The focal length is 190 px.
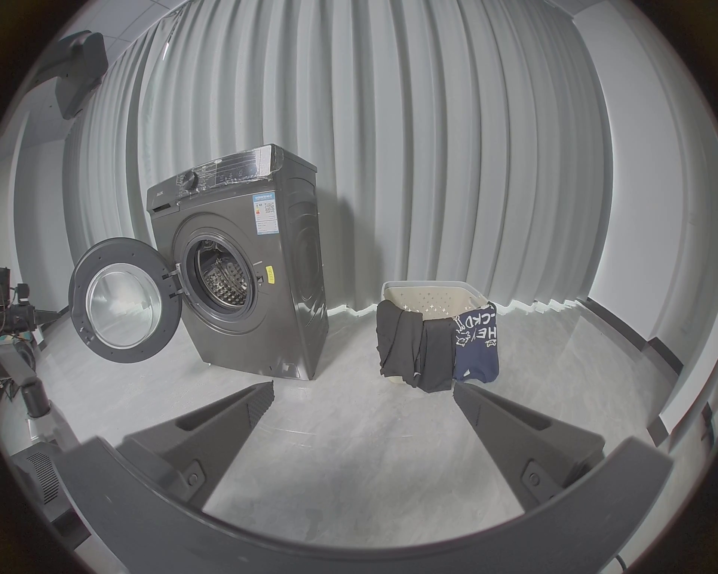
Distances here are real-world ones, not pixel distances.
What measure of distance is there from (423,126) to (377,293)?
39.75 inches

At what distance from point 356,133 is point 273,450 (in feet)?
4.438

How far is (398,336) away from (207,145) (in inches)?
58.86

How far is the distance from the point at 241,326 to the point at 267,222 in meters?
0.409

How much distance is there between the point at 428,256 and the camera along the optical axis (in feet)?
3.464

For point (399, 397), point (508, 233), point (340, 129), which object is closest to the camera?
point (399, 397)

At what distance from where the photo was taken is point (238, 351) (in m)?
0.706

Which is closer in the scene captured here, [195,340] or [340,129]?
[195,340]

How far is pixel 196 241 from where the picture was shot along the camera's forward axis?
0.521 meters

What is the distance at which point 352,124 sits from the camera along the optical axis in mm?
788

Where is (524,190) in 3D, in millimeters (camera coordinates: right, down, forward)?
(992, -584, 874)

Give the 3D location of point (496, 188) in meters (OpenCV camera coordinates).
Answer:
(0.771, -0.555, 0.885)

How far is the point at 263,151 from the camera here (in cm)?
40.6

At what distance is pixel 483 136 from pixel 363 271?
3.503 ft

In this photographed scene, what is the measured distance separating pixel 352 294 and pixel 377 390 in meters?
0.621

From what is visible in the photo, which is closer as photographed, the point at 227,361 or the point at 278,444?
the point at 278,444

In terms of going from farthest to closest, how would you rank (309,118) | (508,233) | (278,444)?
(508,233)
(309,118)
(278,444)

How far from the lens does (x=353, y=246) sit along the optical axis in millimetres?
1059

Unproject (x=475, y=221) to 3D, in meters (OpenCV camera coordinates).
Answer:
(0.686, -0.390, 1.015)

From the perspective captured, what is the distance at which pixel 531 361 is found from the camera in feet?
2.428

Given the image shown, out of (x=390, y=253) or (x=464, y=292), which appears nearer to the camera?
(x=464, y=292)

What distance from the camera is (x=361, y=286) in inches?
46.23

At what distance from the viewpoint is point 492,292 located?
1220mm
